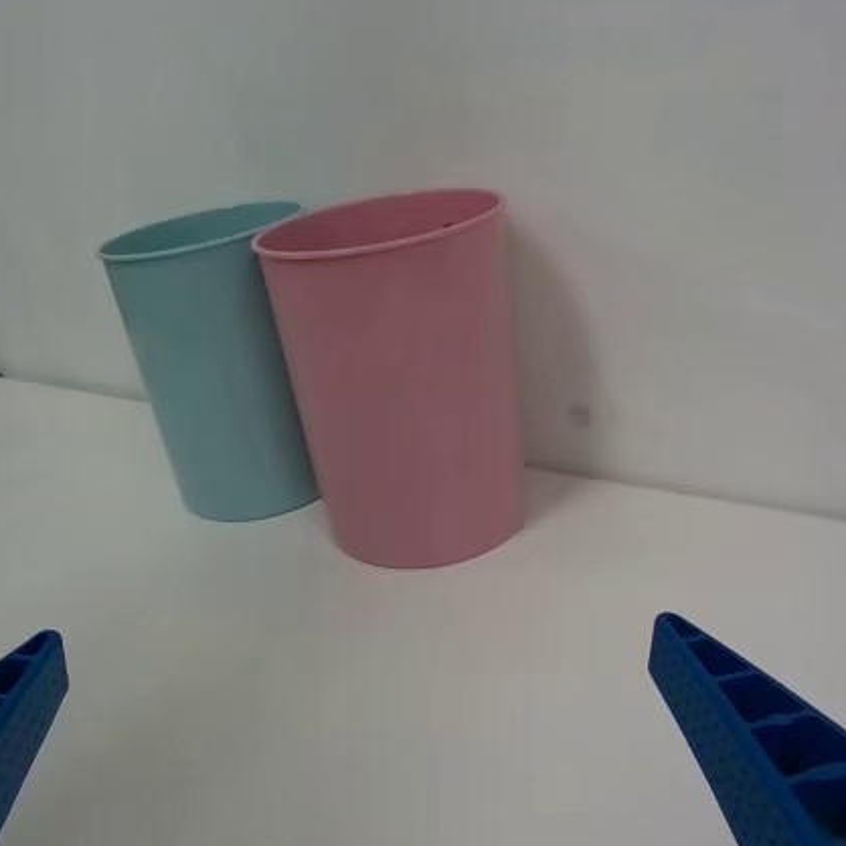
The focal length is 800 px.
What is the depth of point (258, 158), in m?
0.67
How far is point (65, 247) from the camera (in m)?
0.89
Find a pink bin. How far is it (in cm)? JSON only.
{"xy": [407, 375], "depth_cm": 47.2}
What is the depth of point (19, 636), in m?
0.54
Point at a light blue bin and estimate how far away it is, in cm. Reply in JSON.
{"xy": [217, 365], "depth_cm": 57.3}
